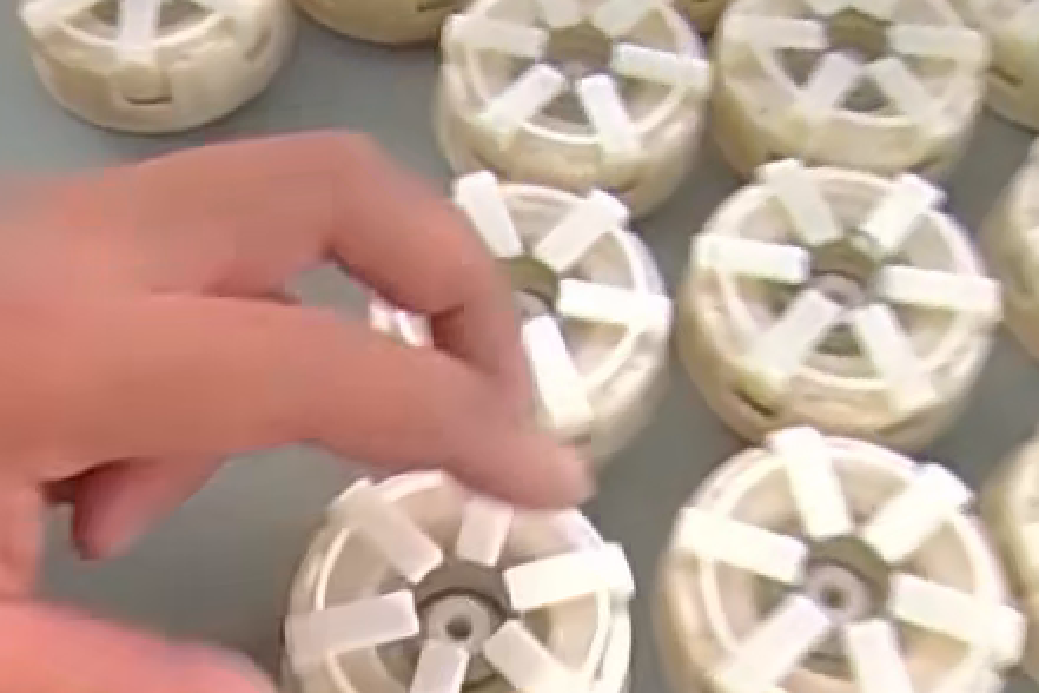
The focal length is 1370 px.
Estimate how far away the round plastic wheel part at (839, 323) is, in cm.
28.9
